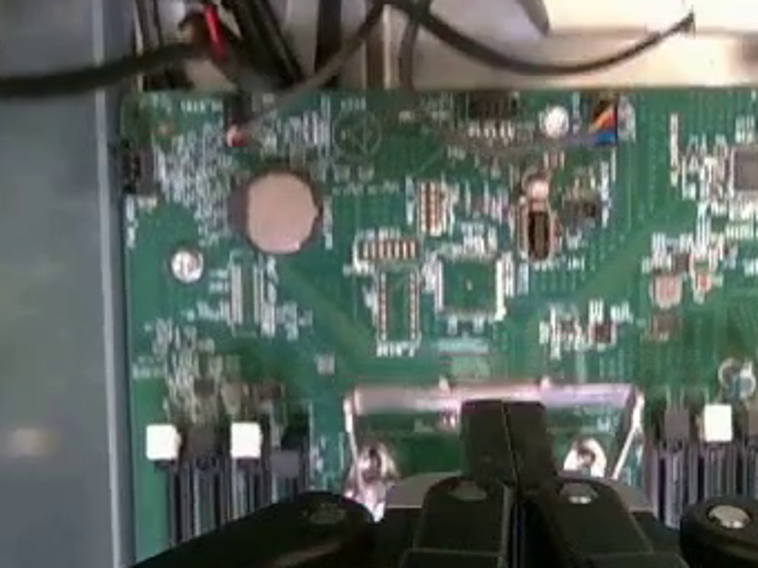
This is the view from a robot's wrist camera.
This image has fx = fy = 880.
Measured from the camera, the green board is 22.7 centimetres away.
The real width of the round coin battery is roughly 2.2 centimetres.
